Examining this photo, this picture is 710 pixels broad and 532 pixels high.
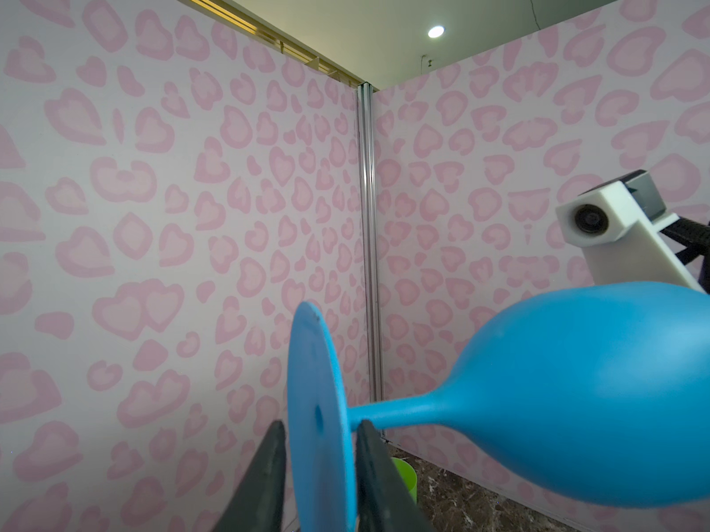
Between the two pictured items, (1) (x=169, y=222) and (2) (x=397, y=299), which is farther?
(2) (x=397, y=299)

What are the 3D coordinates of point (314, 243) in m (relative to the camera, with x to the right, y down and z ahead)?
(-0.101, -0.050, 0.710)

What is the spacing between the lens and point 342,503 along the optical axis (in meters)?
0.07

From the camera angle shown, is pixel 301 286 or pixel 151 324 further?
pixel 301 286

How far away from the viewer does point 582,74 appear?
630 mm

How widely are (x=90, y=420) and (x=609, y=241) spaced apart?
22.12 inches

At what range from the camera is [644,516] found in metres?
0.66

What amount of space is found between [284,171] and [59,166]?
0.38 meters

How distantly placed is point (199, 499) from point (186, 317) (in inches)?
11.39

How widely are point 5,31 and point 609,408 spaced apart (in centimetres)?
56.7

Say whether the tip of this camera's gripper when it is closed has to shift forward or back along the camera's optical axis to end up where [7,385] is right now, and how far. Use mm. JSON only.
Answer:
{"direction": "forward", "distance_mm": 191}

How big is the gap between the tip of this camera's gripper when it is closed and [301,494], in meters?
0.04

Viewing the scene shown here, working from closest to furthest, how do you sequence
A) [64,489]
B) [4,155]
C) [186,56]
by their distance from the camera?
[4,155] → [64,489] → [186,56]

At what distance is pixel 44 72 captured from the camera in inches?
12.16

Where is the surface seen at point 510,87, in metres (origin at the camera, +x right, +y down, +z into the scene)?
(0.329, -0.359, 0.687)

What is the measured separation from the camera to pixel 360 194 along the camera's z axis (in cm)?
86.0

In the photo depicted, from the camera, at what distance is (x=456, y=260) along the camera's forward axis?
0.79 m

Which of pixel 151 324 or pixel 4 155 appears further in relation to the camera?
pixel 151 324

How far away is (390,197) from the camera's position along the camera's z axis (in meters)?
0.85

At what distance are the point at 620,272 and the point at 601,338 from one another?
0.16 meters

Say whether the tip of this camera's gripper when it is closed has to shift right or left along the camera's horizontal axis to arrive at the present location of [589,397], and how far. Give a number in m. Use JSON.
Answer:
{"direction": "right", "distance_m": 0.079}

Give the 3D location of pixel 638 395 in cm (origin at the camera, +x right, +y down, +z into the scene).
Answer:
(7.8, 3.4, 9.3)

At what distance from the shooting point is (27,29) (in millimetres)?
296

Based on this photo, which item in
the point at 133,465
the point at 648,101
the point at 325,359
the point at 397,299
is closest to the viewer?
the point at 325,359

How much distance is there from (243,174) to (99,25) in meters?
0.27

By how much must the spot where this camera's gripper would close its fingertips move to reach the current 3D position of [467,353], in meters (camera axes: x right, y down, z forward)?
(0.053, -0.020, 0.023)

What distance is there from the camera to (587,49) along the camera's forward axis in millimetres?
622
